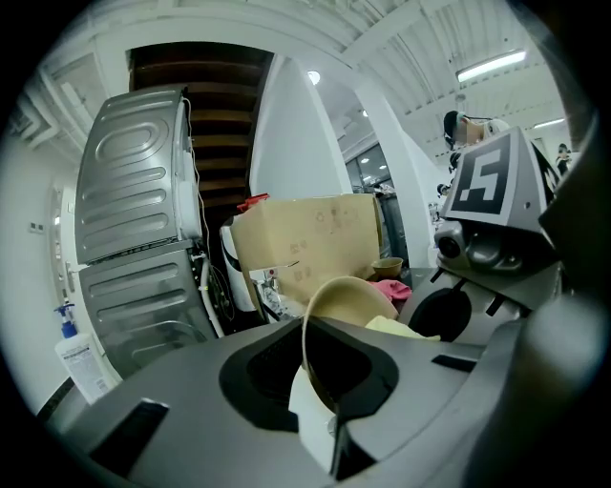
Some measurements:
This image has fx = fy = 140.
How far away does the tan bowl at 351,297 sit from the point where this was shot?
Along the camera's viewing axis, the tan bowl at 351,297 is 14 cm out.
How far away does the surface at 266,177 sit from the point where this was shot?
Along the camera's viewing axis, the surface at 266,177 is 153 cm out.
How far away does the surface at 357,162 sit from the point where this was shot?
Along the camera's viewing axis, the surface at 357,162 is 393 cm out.
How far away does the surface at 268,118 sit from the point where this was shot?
Along the camera's viewing axis, the surface at 268,118 is 121 cm out.
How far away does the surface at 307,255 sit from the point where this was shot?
Along the camera's viewing axis, the surface at 307,255 is 39 cm out.
